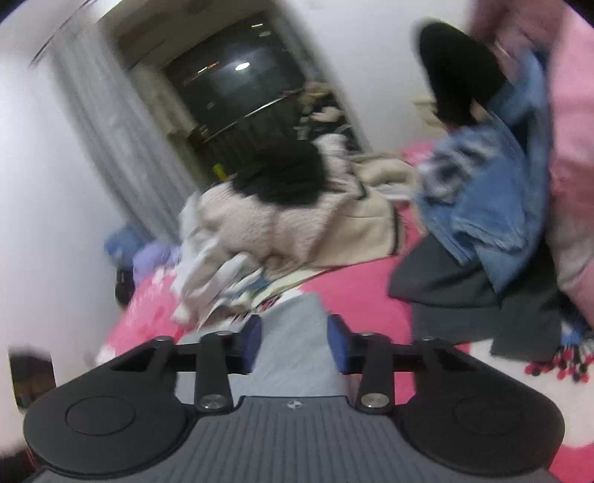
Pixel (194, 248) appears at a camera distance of fifty-two centimetres.
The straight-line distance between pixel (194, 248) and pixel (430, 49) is seventy-four centimetres.
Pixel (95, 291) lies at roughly one hundred forty centimetres from the camera.
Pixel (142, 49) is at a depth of one hundred ninety-five centimetres.
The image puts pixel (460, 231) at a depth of twenty-nine centimetres.
